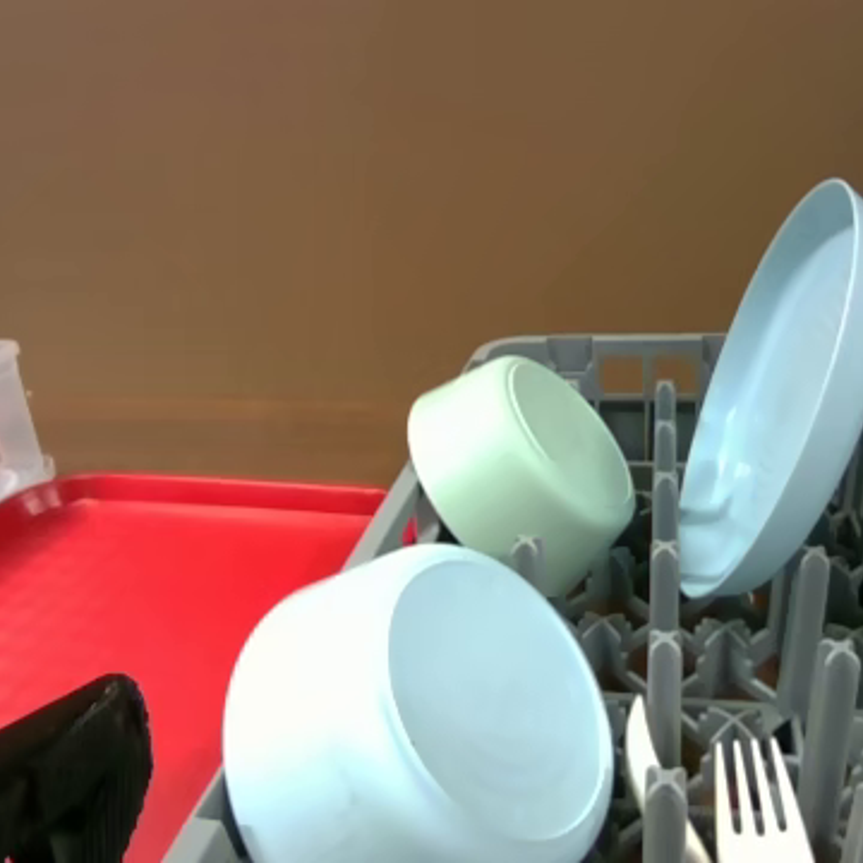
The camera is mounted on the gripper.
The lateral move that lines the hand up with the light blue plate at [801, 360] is 13.2 centimeters to the right.
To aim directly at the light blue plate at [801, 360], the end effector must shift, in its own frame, down.
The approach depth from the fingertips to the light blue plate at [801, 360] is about 27.7 centimeters.
